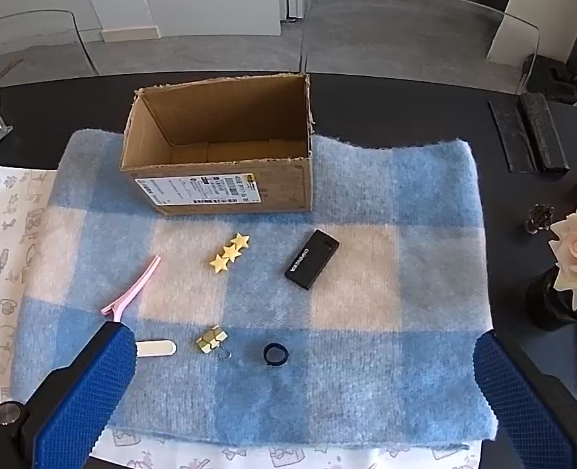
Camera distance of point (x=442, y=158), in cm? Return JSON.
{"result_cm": 51.7}
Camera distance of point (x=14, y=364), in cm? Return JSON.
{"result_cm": 41.3}
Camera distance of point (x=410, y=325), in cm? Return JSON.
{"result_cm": 43.6}
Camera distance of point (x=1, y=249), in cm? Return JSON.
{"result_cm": 52.1}
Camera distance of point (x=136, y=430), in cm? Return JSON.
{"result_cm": 40.0}
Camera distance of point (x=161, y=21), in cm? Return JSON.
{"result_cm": 165.6}
